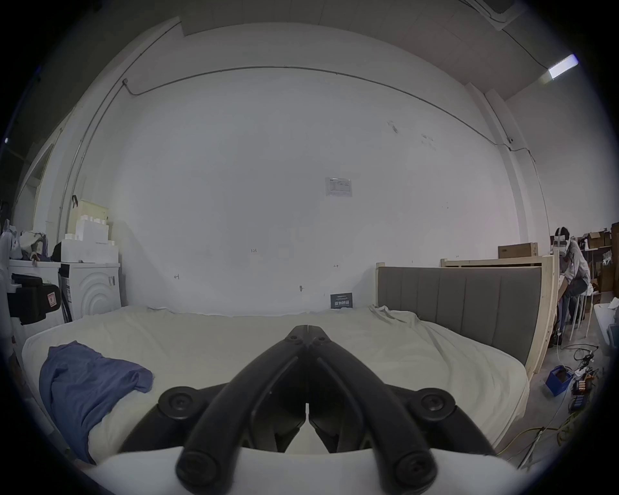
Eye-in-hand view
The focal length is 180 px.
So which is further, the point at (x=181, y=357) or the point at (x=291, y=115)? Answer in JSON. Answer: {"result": "point at (x=291, y=115)"}
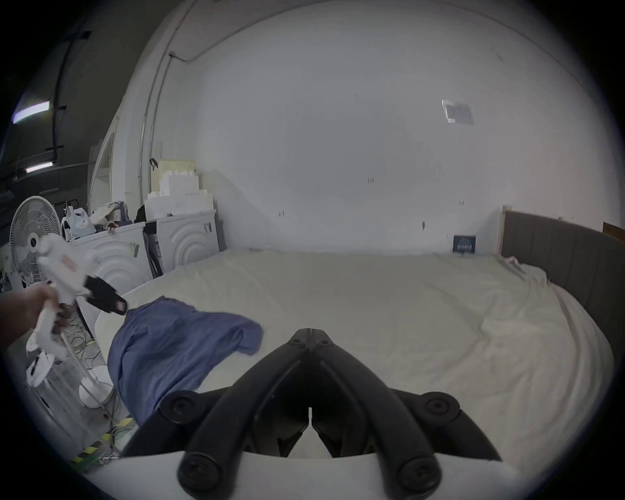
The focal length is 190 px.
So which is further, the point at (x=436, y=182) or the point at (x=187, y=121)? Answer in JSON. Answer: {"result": "point at (x=187, y=121)"}
